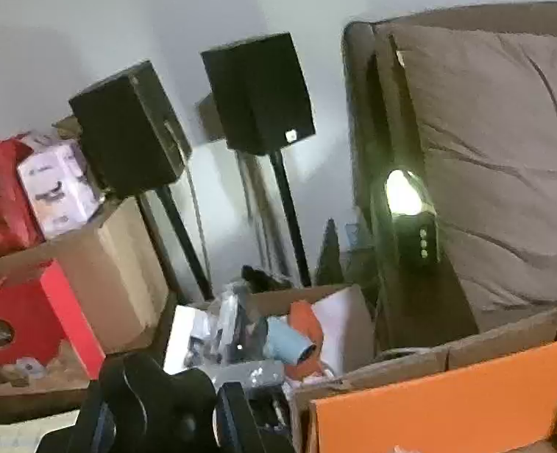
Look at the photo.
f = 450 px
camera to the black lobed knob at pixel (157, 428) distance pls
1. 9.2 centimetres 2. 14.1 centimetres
1. 9.2 centimetres
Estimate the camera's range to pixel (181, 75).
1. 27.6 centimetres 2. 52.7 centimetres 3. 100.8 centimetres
3. 100.8 centimetres
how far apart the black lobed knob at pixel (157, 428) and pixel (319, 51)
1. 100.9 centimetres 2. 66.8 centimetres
1. 100.9 centimetres
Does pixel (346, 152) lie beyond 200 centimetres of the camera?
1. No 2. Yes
1. No
